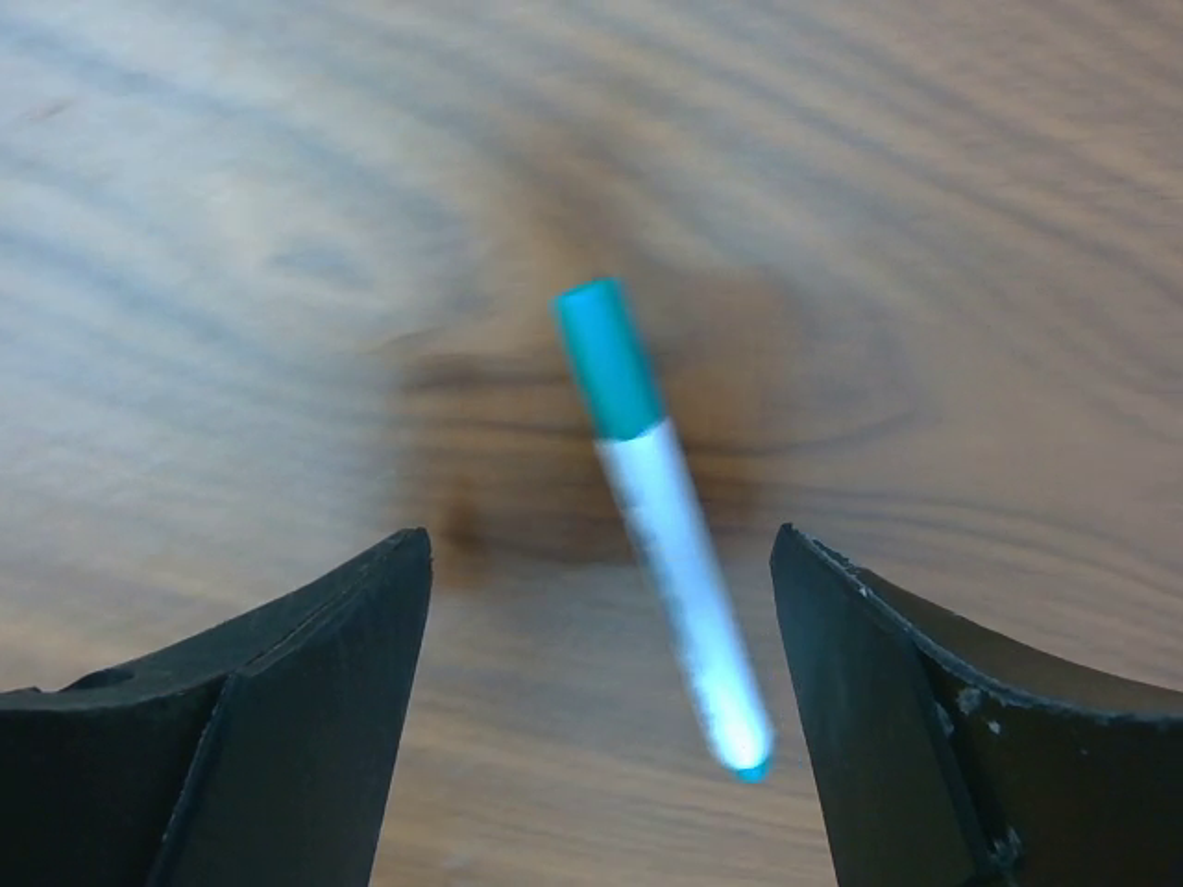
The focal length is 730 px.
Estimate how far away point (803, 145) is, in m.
0.136
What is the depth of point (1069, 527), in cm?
16.5
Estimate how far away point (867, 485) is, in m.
0.160
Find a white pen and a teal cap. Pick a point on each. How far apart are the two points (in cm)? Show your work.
White pen: at (684, 573), depth ≈ 15.5 cm
Teal cap: at (610, 353), depth ≈ 13.8 cm
Offset in the image plane ≈ 4.7 cm
Depth offset = 15.5 − 13.8 = 1.7 cm
Total distance = √(offset in the image plane² + depth offset²) = √(4.7² + 1.7²) = 5.0 cm
